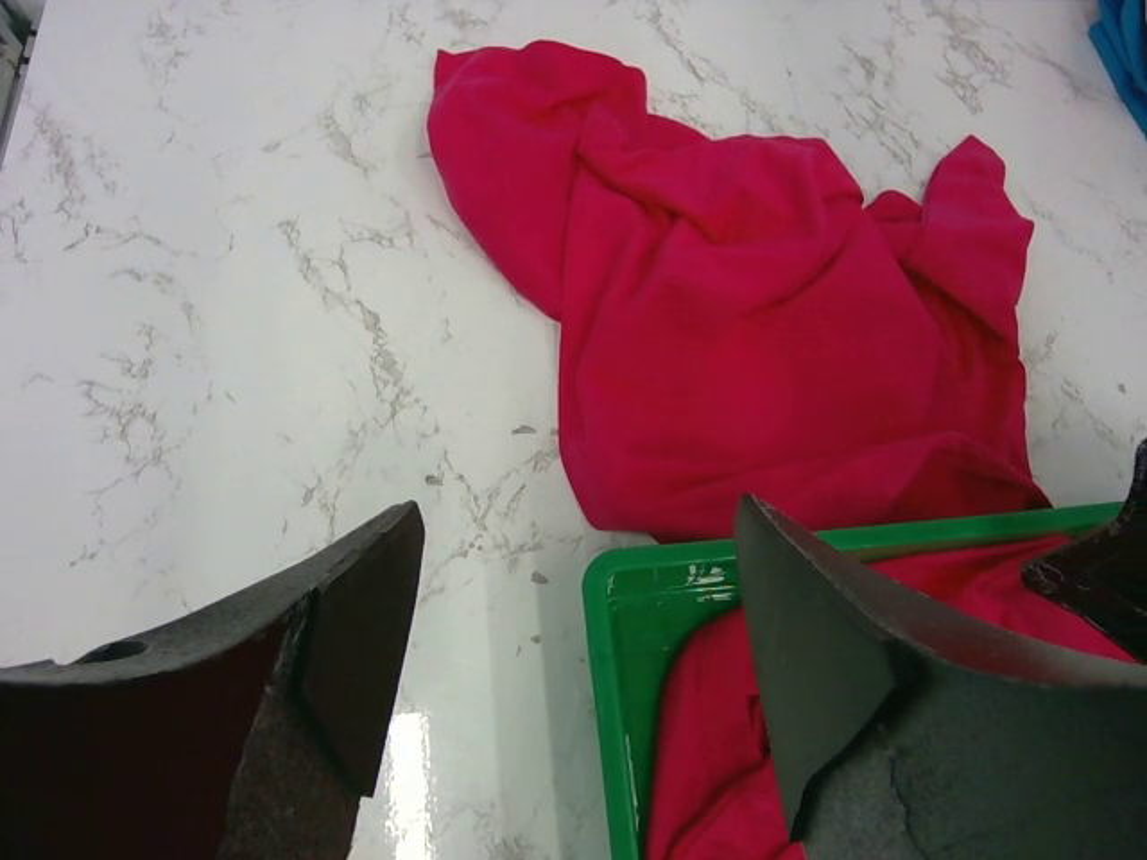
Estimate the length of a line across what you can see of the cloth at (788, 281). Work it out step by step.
Physical span: about 34.2 cm
Edge pixels: (525, 295), (1024, 269)
Apparent span = sqrt((1024 - 525)^2 + (295 - 269)^2) = 500 px
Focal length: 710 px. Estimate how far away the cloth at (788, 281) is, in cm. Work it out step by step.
Distance from the camera = focal length * physical span / apparent span = 710 * 34.2 / 500 = 48.6 cm
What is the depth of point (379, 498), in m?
0.412
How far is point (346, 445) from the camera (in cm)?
42.3
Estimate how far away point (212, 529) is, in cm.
39.8
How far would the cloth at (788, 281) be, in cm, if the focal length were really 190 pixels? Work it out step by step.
Distance from the camera = focal length * physical span / apparent span = 190 * 34.2 / 500 = 13.0 cm
